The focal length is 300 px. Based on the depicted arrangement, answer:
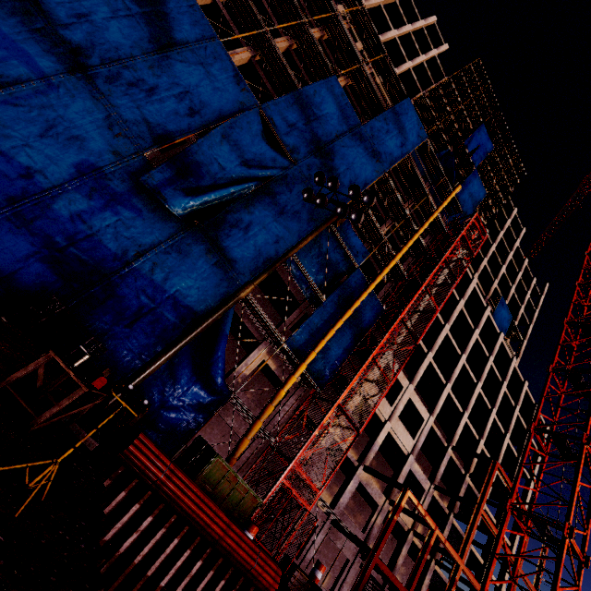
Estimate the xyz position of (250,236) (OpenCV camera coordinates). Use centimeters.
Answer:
(-254, -332, 1673)

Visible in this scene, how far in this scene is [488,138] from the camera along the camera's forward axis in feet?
143

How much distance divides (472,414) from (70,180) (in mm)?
42185

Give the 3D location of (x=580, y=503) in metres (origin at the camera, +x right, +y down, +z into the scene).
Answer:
(14.27, 10.43, 14.80)

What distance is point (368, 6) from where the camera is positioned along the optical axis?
1382 inches

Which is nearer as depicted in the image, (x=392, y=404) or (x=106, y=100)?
(x=106, y=100)

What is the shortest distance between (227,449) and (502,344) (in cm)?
3387

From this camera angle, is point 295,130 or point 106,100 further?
point 295,130

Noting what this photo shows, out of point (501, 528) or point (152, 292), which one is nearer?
point (152, 292)

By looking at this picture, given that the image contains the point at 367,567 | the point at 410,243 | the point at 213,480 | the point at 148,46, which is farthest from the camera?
the point at 410,243

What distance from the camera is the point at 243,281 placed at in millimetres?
16203

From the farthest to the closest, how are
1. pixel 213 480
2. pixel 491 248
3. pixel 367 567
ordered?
1. pixel 491 248
2. pixel 367 567
3. pixel 213 480

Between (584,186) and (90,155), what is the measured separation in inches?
3201

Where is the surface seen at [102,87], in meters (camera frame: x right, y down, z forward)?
(-8.85, -9.52, 13.52)

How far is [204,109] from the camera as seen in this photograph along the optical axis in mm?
16078

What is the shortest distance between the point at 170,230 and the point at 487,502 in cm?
3737

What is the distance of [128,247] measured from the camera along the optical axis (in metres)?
13.4

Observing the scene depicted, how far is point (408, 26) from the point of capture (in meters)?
38.7

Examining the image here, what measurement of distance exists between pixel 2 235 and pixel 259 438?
1540 centimetres

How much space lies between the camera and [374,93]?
24766mm

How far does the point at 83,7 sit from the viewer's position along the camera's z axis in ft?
44.2

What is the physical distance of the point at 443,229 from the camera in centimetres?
2805

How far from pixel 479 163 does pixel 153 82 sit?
142ft
